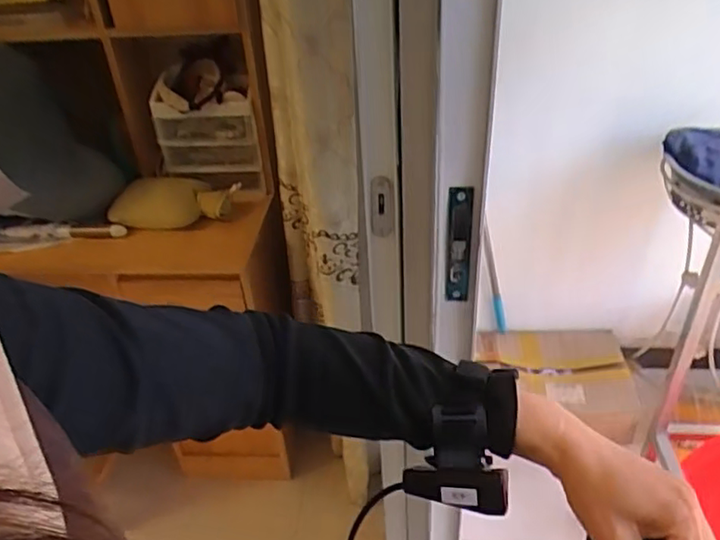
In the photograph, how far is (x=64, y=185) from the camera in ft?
3.843

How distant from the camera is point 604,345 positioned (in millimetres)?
1787

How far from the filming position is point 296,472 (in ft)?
5.103

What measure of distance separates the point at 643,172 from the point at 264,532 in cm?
126.7

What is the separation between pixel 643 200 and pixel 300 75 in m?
0.872

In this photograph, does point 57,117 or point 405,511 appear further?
point 405,511

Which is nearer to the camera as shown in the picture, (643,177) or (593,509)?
(593,509)

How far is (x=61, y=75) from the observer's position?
1.304 metres

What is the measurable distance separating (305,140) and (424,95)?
0.742 ft

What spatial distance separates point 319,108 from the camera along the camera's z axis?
106.8cm

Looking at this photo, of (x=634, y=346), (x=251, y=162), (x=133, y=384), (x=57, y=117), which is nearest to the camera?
(x=133, y=384)

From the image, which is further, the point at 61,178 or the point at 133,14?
the point at 133,14

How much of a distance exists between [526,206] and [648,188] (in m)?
0.314

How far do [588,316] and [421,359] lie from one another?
141.6cm

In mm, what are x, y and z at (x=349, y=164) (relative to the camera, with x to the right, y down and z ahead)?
(-18, -184, 1051)

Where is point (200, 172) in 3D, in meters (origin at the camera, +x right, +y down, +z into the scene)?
(-0.360, -0.220, 1.349)

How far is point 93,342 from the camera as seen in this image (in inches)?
11.87

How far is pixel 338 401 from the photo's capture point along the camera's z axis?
1.311 ft

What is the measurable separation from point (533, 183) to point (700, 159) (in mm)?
409

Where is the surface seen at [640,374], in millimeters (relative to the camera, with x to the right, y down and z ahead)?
(844, 313, 1798)

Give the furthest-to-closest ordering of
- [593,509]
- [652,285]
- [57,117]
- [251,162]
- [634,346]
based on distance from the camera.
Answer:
[634,346] > [652,285] > [251,162] > [57,117] > [593,509]

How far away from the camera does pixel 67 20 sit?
47.99 inches

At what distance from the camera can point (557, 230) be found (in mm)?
1583
